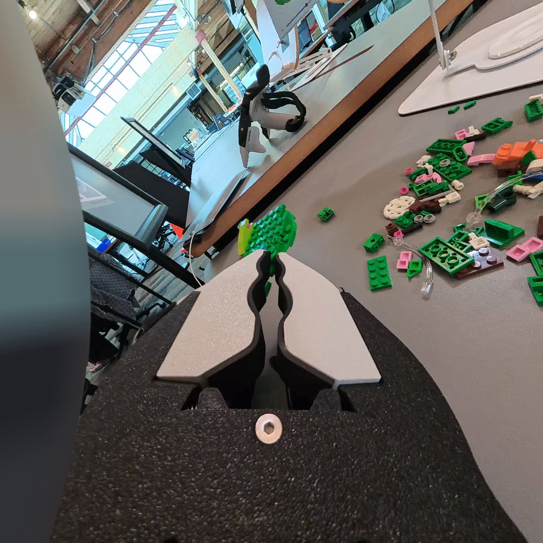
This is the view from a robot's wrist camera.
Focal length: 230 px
1. camera to pixel column 358, row 119 distance pls
Tell me briefly.
The camera depth at pixel column 358, row 119 is 0.43 meters.
2. Could you tell me how far apart pixel column 236, row 307 and pixel column 243, row 206 really are? Answer in a sentence.
Pixel column 236, row 307 and pixel column 243, row 206 sit about 0.38 meters from each other.
3. Camera-to-pixel column 243, row 206 range? Answer in a sentence.
From the viewpoint of this photo, pixel column 243, row 206 is 0.43 meters away.
4. what depth is pixel column 279, row 396 at
Answer in a sentence.
The range from the camera to pixel column 279, row 396 is 0.18 meters.
5. How far back from the lens is pixel column 236, row 307? Answer in a sentence.
The distance between the lens and pixel column 236, row 307 is 0.09 meters.
